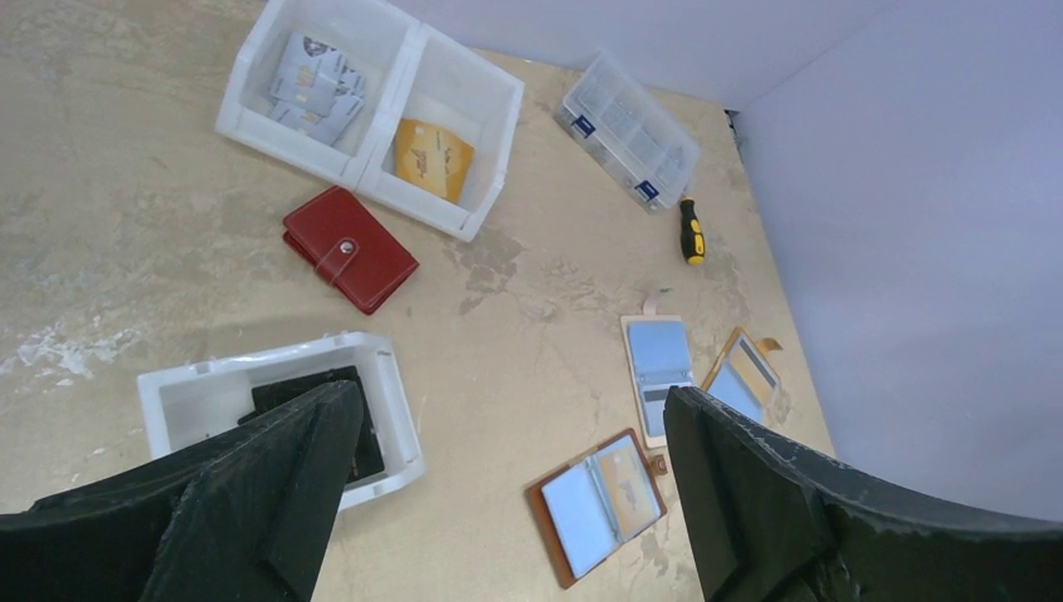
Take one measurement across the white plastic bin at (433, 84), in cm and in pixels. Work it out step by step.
Physical size ~ 24.2 cm
Edge pixels: (245, 42), (508, 159)
Size in pixels = sqrt((508 - 245)**2 + (159 - 42)**2) = 288 px
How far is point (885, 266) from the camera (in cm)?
79.0
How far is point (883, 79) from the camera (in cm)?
78.0
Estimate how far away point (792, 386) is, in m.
0.81
